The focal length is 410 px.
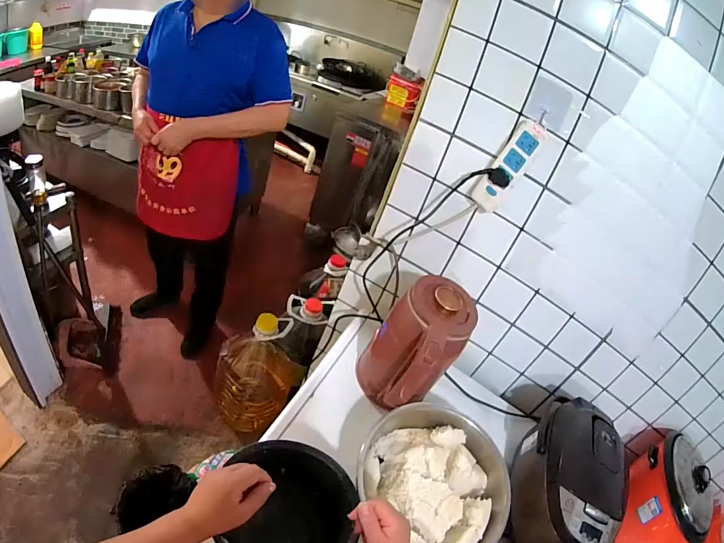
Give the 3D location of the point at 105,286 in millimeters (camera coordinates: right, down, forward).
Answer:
(-1210, 49, 1657)

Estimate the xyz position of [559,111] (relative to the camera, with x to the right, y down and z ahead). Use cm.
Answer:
(36.0, -28.3, 61.7)

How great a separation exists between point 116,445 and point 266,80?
1308 millimetres

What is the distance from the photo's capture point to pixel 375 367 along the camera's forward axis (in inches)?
28.87

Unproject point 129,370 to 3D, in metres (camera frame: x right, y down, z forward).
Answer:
(-0.922, 0.390, 1.396)

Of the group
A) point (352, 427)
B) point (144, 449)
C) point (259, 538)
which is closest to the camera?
point (259, 538)

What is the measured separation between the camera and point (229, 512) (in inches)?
15.04

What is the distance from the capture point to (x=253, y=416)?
4.377 feet

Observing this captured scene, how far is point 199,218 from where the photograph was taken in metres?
1.249

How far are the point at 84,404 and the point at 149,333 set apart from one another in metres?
0.454

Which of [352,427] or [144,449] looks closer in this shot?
[352,427]

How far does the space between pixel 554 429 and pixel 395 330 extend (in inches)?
14.22

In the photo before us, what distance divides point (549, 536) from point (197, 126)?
1.233m

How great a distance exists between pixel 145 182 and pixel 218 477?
1.072m

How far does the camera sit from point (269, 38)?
1022 mm

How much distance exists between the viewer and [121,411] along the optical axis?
1.237 meters

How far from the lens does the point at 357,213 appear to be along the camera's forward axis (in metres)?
2.136

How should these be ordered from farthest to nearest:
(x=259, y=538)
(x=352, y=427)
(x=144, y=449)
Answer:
(x=144, y=449)
(x=352, y=427)
(x=259, y=538)

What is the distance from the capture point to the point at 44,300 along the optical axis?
118.0 cm

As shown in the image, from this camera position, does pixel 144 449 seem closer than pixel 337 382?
No

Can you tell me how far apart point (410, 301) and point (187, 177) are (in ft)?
2.793

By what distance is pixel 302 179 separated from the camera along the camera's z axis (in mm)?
2748
